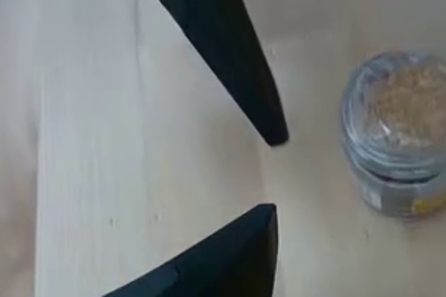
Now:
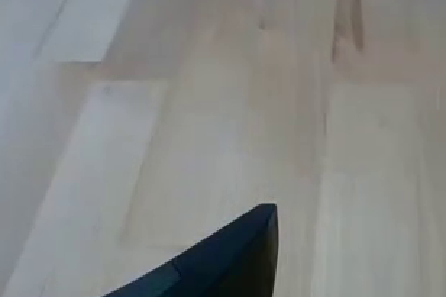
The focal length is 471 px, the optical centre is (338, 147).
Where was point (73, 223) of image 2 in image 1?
[339, 232]
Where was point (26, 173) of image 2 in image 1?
[232, 186]
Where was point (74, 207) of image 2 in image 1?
[328, 211]
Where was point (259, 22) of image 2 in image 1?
out of view
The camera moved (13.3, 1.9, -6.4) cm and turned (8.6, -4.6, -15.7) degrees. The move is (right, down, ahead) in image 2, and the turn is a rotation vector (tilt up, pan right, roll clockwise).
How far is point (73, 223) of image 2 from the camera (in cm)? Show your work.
Match in image 1: (339, 232)
Lens distortion: small
Without the rotation = (339, 232) rotated by (-8.6, 4.6, 15.7) degrees = (343, 309)
Disparity in x = 343 − 73 = 270 px
Pixels from centre = 343 − 338 = 5 px
Depth = (focal length × move right − pixels from centre × move ahead) / disparity = (471 × 13.3 − 5 × (-6.4)) / 270 = (6264.3 − (-32)) / 270 = 6296.3 / 270 = 23.3 cm
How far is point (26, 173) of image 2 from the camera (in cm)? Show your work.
Match in image 1: (232, 186)
Lens distortion: small
Without the rotation = (232, 186) rotated by (-8.6, 4.6, 15.7) degrees = (253, 231)
Disparity in x = 253 − 26 = 227 px
Pixels from centre = 253 − 338 = -85 px
Depth = (focal length × move right − pixels from centre × move ahead) / disparity = (471 × 13.3 − (-85) × (-6.4)) / 227 = (6264.3 − 544) / 227 = 5720.3 / 227 = 25.2 cm
